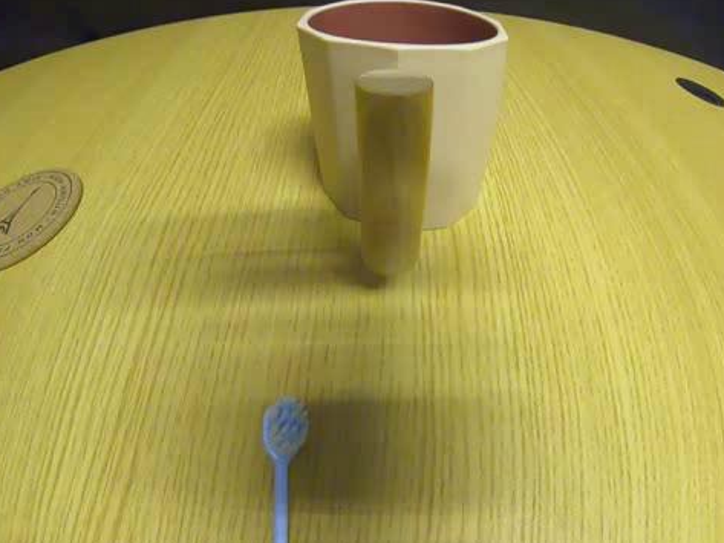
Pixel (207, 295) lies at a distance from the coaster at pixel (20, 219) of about 152 mm.
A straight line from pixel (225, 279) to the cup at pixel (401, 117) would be 112 mm long.
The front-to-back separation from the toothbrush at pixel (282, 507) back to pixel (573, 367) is 36 mm.
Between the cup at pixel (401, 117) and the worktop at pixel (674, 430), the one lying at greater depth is the worktop.
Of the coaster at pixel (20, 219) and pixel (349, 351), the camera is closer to pixel (349, 351).
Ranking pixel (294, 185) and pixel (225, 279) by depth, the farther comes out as pixel (294, 185).
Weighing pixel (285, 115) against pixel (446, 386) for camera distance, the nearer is pixel (446, 386).
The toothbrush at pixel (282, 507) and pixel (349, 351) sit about 68 mm from each other.
